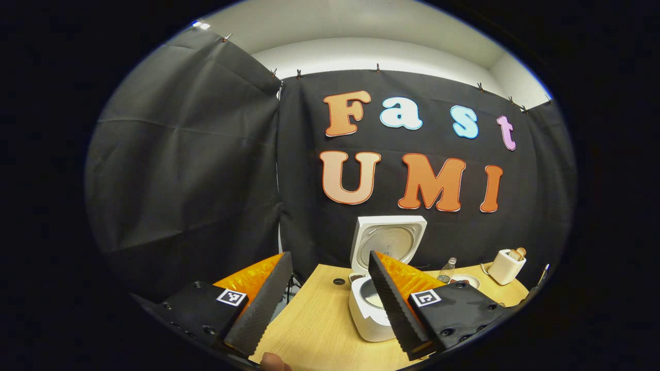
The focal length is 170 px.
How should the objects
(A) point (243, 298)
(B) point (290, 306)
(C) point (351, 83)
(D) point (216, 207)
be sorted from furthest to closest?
1. (C) point (351, 83)
2. (D) point (216, 207)
3. (B) point (290, 306)
4. (A) point (243, 298)

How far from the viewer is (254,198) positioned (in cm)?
81.4

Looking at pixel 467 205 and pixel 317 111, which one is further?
pixel 317 111

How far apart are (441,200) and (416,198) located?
148mm

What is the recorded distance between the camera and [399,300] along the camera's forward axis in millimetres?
66

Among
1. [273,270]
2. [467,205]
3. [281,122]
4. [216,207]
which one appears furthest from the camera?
[281,122]

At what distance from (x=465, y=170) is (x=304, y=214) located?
39.26 inches

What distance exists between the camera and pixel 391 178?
2.628 ft

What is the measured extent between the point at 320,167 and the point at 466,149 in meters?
0.867

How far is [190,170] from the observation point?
1.445ft

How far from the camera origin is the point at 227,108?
58.3cm

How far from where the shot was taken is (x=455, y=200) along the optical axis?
0.693 meters

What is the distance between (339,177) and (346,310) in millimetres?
736

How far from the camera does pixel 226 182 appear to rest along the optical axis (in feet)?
2.048

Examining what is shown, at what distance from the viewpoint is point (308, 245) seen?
1025 millimetres

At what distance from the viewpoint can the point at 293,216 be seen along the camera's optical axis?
3.331 feet

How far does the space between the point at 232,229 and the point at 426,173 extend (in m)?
0.996

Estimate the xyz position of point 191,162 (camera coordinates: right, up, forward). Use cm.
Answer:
(-51.6, 10.6, 44.5)

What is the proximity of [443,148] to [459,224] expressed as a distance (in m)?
0.484

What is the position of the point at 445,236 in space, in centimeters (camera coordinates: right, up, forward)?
(63.2, -30.8, 71.2)

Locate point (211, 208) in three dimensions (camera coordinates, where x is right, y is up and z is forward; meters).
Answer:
(-0.487, -0.099, 0.541)

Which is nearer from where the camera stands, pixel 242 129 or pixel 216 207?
pixel 216 207

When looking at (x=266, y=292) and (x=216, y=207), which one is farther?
(x=216, y=207)
